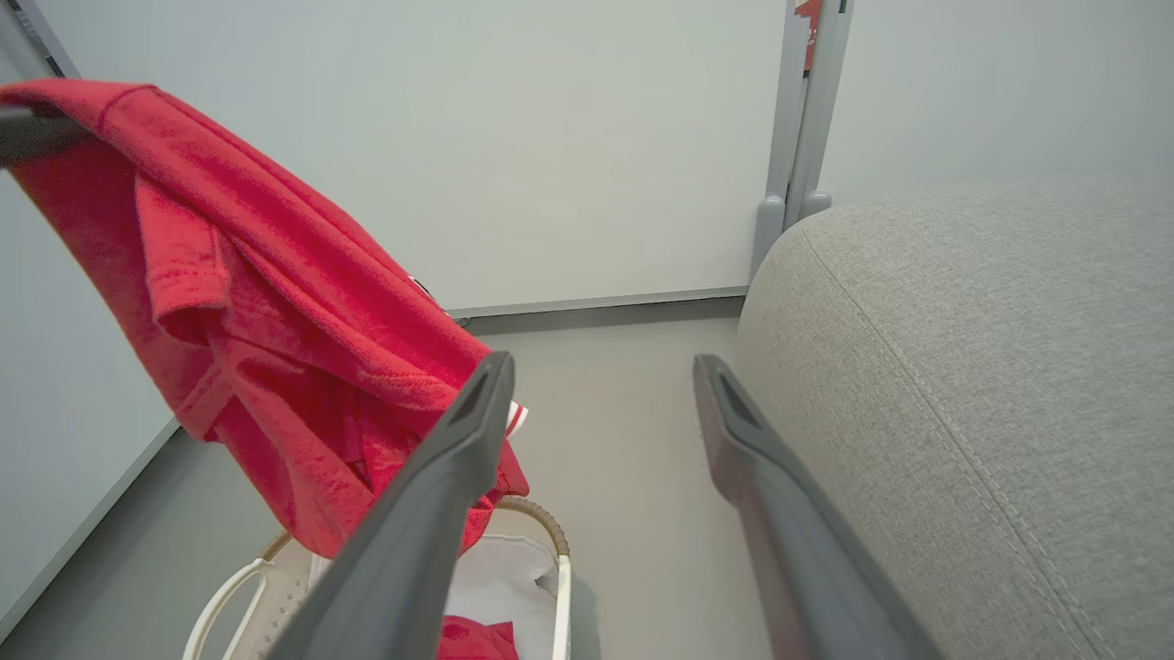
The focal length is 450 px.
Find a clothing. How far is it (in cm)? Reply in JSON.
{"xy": [307, 358], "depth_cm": 18.4}
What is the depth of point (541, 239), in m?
0.728
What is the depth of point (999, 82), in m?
0.566
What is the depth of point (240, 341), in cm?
16.8
